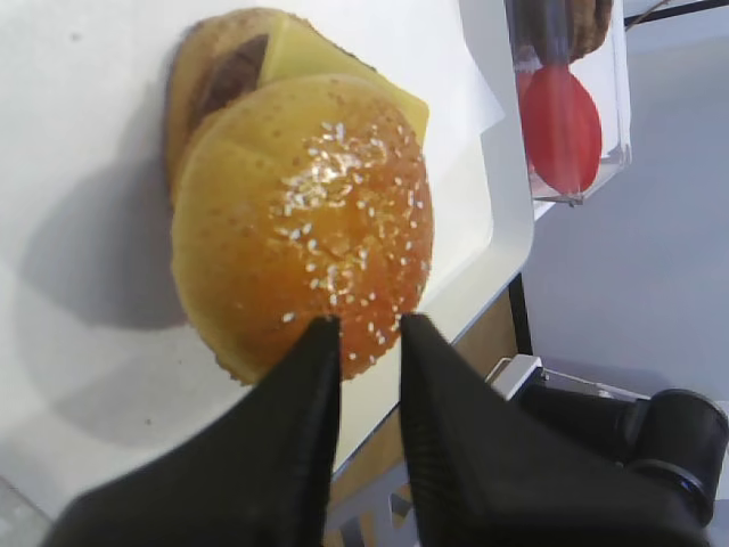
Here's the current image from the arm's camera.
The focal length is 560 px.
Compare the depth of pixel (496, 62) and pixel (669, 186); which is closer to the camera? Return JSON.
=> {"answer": "pixel (496, 62)"}
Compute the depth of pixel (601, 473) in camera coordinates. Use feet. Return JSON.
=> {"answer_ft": 0.2}
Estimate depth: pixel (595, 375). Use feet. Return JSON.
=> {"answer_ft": 6.4}
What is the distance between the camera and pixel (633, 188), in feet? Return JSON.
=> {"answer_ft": 5.3}
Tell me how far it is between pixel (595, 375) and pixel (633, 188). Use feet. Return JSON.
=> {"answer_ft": 2.3}
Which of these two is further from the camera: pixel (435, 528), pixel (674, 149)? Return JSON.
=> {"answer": "pixel (674, 149)"}
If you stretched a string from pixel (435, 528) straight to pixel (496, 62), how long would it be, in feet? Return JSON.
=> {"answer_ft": 1.0}
